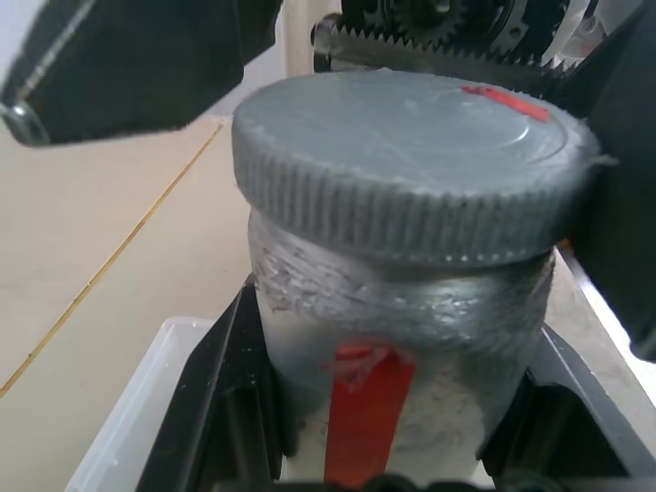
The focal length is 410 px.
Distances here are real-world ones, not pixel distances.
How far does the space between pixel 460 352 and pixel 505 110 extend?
36 mm

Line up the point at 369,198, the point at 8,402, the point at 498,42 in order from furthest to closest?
1. the point at 8,402
2. the point at 498,42
3. the point at 369,198

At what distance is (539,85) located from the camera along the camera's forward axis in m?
0.091

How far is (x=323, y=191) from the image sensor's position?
2.05 inches

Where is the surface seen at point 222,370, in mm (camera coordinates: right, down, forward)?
(-16, 19, 62)

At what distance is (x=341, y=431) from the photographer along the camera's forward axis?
60 mm

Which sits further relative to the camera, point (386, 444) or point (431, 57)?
point (431, 57)

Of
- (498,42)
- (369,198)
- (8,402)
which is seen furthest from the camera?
(8,402)

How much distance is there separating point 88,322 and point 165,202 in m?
0.166

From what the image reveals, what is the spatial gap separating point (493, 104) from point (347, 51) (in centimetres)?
5.6

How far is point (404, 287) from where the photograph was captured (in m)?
0.053

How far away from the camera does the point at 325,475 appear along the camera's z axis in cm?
6.6

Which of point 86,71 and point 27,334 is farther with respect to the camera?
point 27,334

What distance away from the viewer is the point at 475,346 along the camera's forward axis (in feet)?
0.179

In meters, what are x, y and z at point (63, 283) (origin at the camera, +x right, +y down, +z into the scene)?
(-0.207, 0.028, 0.311)

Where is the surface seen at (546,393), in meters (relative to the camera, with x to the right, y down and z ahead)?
(0.033, 0.022, 0.061)

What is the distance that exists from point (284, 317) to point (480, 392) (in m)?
0.030

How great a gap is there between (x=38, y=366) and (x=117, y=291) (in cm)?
7.2

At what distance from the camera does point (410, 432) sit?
6.0cm

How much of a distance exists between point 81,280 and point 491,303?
1.113 ft

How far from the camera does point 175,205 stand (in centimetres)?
40.7

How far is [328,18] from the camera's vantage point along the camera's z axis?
104mm

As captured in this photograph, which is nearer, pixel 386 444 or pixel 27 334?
pixel 386 444
